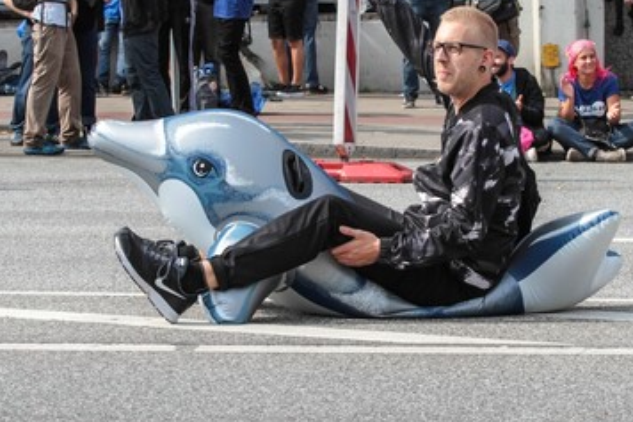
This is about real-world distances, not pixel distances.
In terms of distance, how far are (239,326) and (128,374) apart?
1.00 m

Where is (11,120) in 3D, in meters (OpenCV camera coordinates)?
(-2.54, -0.76, 18.69)

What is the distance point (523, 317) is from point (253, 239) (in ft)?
3.93

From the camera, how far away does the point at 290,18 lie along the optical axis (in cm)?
2197

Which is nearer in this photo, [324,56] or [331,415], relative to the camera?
[331,415]

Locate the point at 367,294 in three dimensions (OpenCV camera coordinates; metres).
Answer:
(0.20, 0.33, 8.82)

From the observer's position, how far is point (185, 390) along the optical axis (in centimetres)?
752

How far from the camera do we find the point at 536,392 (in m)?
7.48

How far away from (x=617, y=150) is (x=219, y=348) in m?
9.28

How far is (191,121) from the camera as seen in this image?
352 inches

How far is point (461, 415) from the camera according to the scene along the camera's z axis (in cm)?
712

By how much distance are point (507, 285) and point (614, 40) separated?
1504 cm

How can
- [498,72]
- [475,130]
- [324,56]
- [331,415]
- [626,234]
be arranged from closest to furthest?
[331,415]
[475,130]
[626,234]
[498,72]
[324,56]

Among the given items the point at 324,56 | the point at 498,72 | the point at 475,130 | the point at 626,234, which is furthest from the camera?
the point at 324,56

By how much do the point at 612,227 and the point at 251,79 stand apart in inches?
582

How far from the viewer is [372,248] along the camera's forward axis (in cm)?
851

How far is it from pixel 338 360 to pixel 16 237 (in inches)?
169

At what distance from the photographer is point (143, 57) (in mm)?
17571

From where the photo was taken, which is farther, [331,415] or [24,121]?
[24,121]

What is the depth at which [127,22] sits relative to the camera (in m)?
17.6

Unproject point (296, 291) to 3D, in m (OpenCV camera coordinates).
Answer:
(-0.08, 0.32, 8.88)

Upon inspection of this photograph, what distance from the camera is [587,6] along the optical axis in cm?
2282

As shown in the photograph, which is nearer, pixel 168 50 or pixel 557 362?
pixel 557 362
